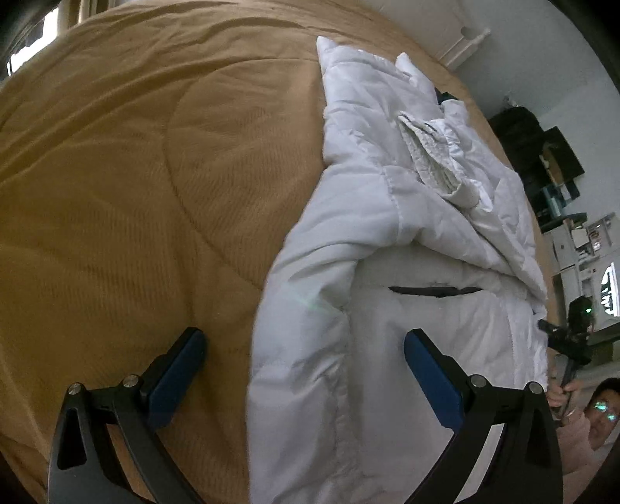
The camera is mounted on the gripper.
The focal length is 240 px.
depth order the surface at (399, 83) vs the tan bed cover located at (135, 174) - farther = The surface at (399, 83).
the surface at (460, 374) camera range = 6.4 centimeters.
distance camera to the surface at (222, 123) = 13.4 centimeters.
the surface at (423, 281) or the surface at (117, 184) nearer camera = The surface at (117, 184).
distance from the surface at (460, 374) to the tan bed cover located at (135, 174) = 17.2 centimeters.
greater camera distance (the surface at (503, 300), the surface at (302, 337)) = The surface at (503, 300).
3D dist the surface at (399, 83) to the surface at (222, 123) = 27.2 centimeters.
